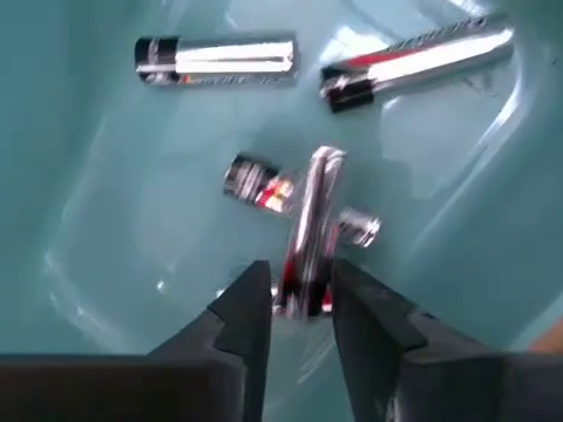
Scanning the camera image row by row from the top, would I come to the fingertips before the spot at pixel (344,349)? Yes
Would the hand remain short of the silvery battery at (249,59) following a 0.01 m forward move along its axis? Yes
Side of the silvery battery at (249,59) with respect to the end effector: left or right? left
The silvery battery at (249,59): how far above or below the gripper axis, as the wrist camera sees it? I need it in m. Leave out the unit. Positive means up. +0.06
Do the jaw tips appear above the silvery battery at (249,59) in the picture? No
